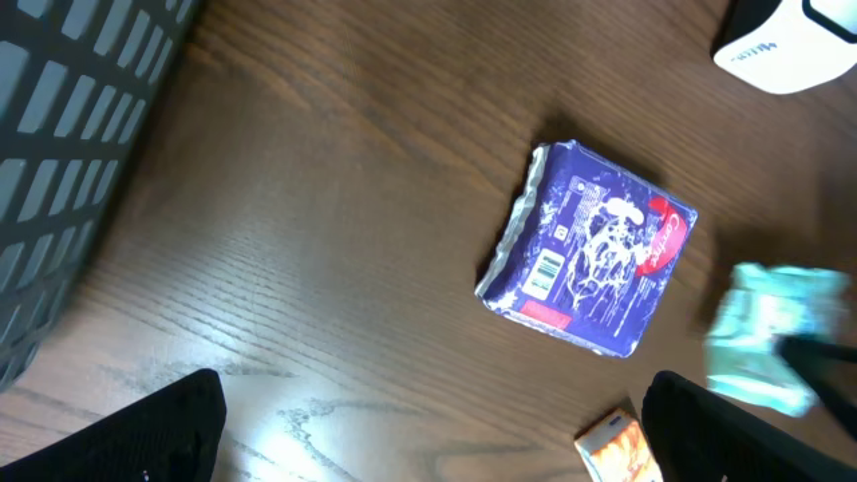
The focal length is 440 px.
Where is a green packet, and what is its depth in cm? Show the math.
Pixel: (781, 301)
Endpoints: (748, 402), (795, 268)
Size in pixels = √((795 - 748)² + (402 - 268)²) = 142 px
True size ≈ 11.2 cm
Depth = focal length × true size / size in pixels = 440 × 11.2 / 142 = 34.7 cm
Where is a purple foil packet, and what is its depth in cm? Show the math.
Pixel: (599, 228)
Endpoints: (549, 333), (622, 169)
Size in pixels = √((622 - 549)² + (333 - 169)²) = 180 px
True size ≈ 12.5 cm
Depth = focal length × true size / size in pixels = 440 × 12.5 / 180 = 30.6 cm
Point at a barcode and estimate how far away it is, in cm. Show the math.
Pixel: (542, 276)
Endpoints: (532, 296), (554, 253)
Size in pixels = √((554 - 532)² + (296 - 253)²) = 48 px
True size ≈ 3.3 cm
Depth = focal length × true size / size in pixels = 440 × 3.3 / 48 = 30.2 cm
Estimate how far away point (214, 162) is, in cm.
29.0
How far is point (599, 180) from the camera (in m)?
0.30
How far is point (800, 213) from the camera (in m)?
0.42
